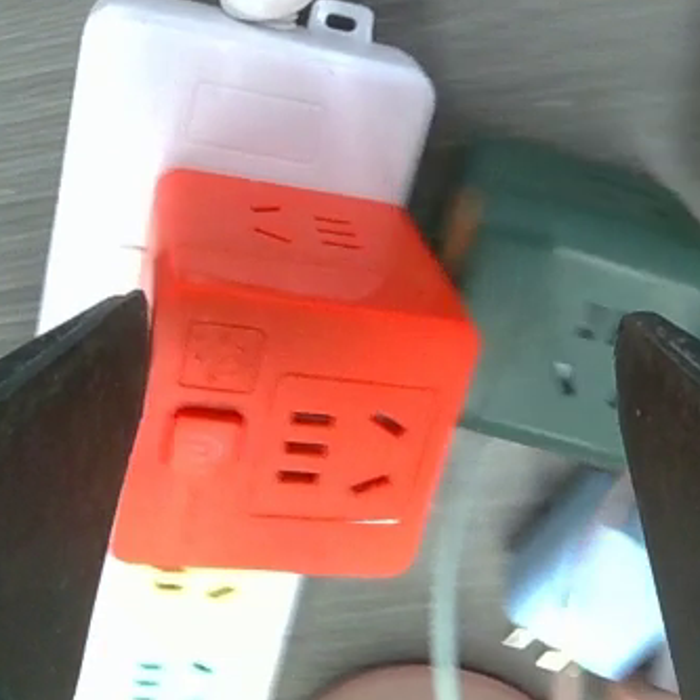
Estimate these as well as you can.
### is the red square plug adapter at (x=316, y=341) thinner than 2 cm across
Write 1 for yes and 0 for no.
0

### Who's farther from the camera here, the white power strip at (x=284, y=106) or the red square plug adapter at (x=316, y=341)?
The white power strip.

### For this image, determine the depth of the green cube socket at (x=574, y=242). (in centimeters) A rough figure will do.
19 cm.

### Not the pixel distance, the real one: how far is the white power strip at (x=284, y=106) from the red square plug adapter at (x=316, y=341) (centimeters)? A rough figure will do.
6 cm.

